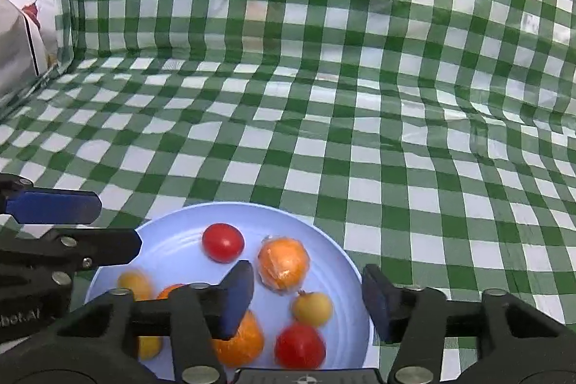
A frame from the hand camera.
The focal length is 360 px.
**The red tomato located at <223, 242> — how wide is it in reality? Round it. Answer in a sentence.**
The breadth of the red tomato located at <223, 242> is about 4 cm.

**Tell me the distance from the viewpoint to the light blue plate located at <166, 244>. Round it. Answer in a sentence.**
The light blue plate located at <166, 244> sits 28 cm from the camera.

